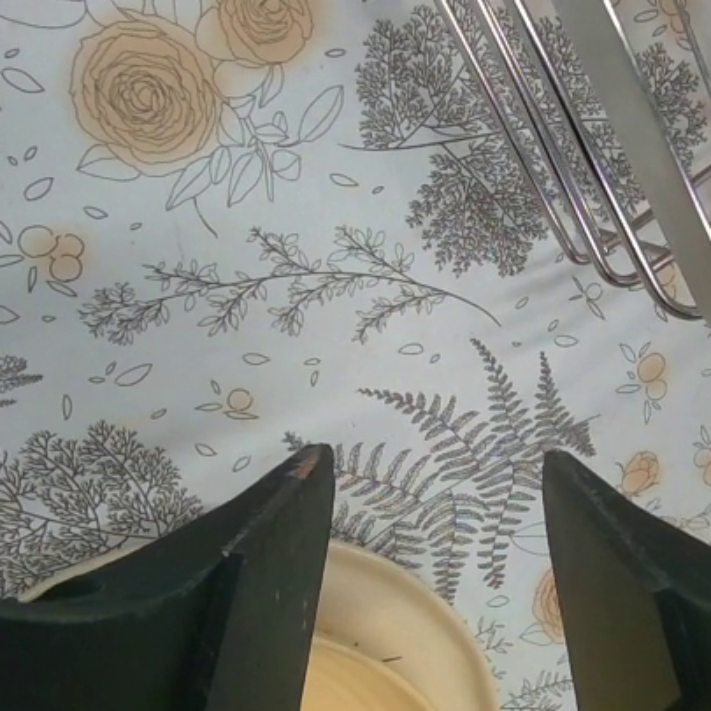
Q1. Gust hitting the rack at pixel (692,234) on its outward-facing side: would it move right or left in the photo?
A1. left

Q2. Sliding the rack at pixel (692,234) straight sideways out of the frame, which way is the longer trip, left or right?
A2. left

